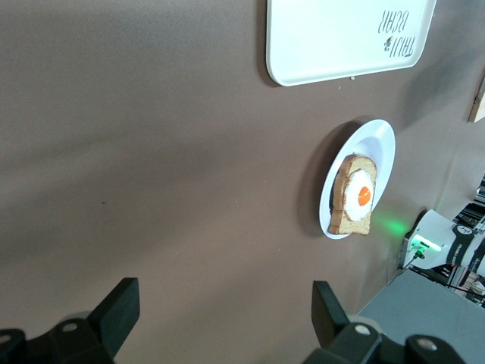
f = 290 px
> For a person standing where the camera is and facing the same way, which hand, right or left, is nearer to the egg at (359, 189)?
Right.
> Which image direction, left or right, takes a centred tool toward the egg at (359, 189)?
Right.
